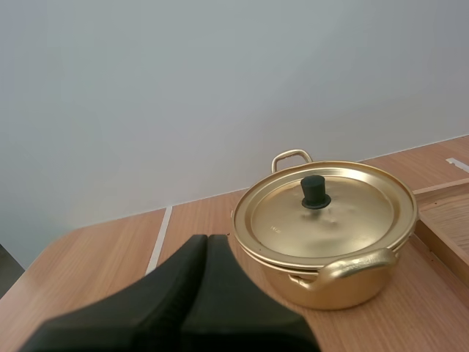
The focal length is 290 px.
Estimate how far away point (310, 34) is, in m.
0.385
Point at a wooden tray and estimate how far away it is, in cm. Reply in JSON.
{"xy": [442, 229], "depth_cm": 29.4}
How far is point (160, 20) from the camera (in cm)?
36.7
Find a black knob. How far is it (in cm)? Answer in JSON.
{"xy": [313, 185], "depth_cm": 26.2}
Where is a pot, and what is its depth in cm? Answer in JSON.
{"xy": [326, 226], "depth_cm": 24.5}
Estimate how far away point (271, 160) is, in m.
0.473
